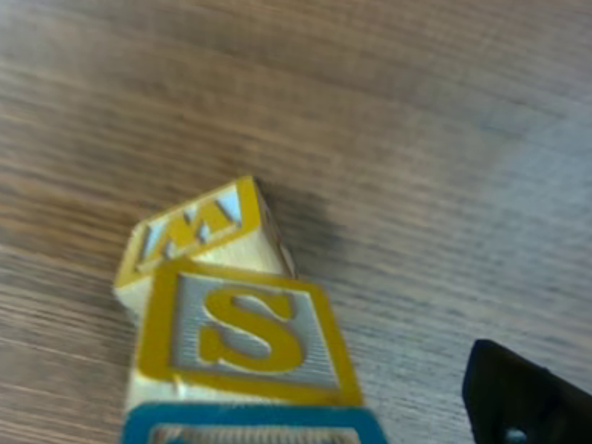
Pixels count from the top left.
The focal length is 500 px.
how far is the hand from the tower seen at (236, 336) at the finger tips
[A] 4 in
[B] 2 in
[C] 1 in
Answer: [C]
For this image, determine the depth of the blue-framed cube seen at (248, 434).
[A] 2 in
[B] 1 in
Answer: [A]
